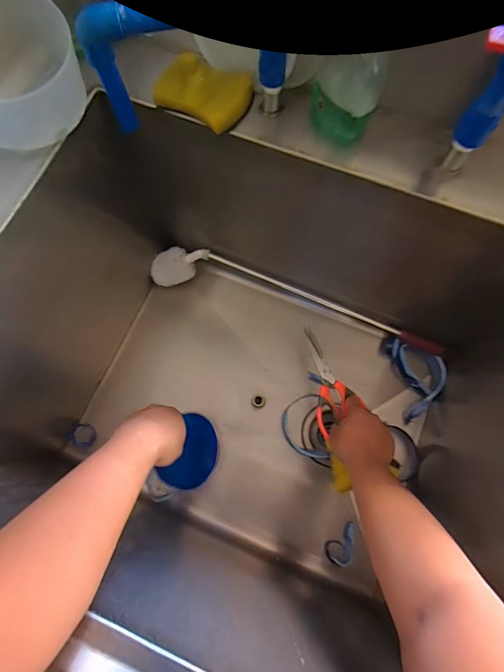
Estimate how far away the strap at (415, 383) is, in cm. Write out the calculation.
Edge pixels: (387, 336), (416, 418)
Physical span ≈ 16.5 cm
Apparent span = √((416 - 387)² + (418 - 336)²) = 87 px
Focal length ≈ 370 px
Depth = focal length × physical span / apparent span = 370 × 16.5 / 87 = 70.2 cm
